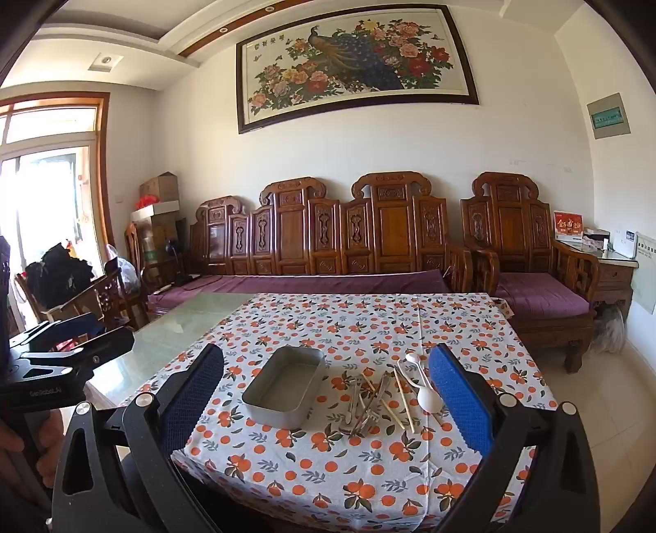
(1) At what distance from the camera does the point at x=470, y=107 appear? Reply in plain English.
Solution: 1.22m, roughly.
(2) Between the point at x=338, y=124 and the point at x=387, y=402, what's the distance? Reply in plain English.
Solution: Roughly 1.70m.
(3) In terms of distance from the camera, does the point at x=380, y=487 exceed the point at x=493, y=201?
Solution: no
